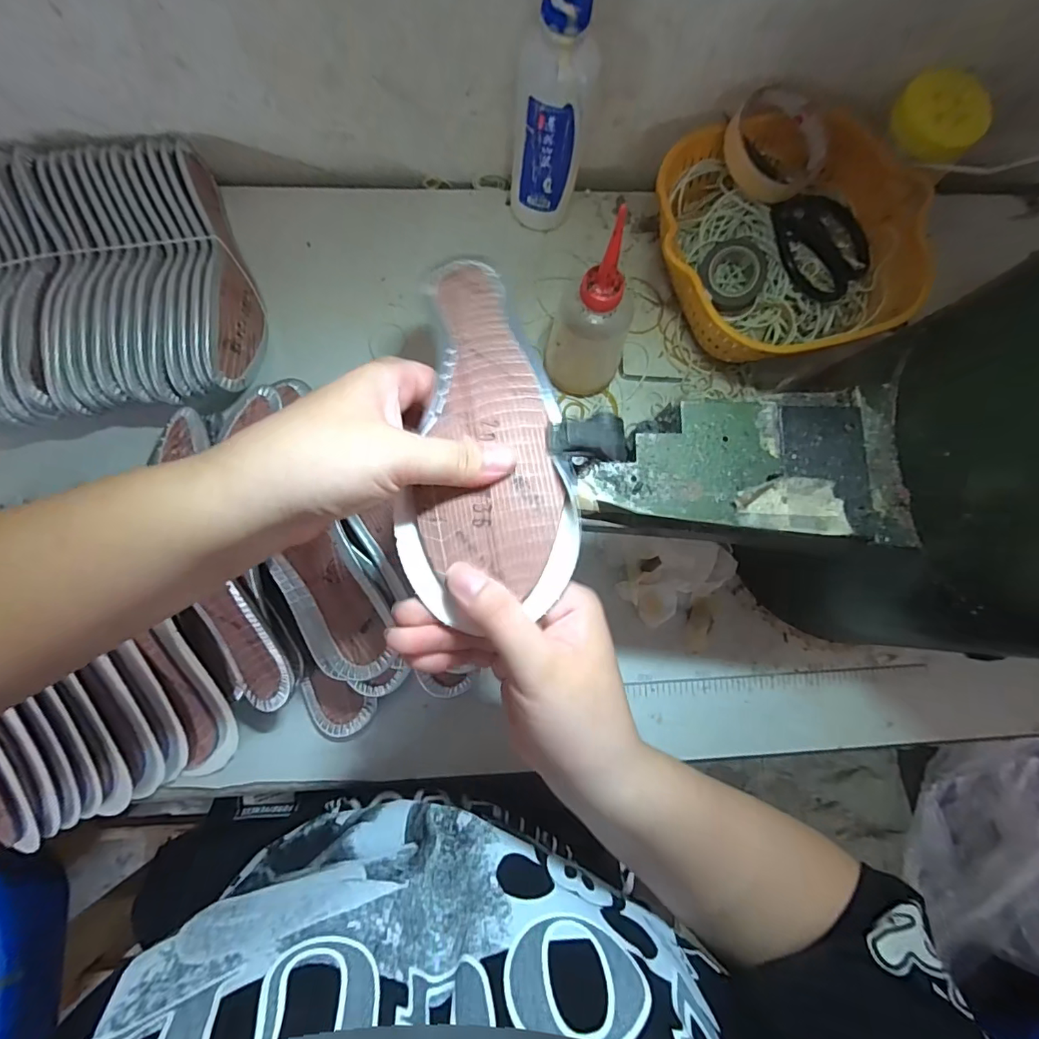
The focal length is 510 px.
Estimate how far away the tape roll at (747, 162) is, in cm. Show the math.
Opposite edges: (773, 83), (773, 204)
Actual span ~ 10.0 cm
Span in pixels = 204 - 83 = 121 px
Distance = focal length * actual span / span in pixels = 510 * 10.0 / 121 = 42.1 cm
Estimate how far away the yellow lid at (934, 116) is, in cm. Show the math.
Opposite edges: (889, 116), (993, 116)
Actual span ~ 8.3 cm
Span in pixels = 993 - 889 = 104 px
Distance = focal length * actual span / span in pixels = 510 * 8.3 / 104 = 40.7 cm
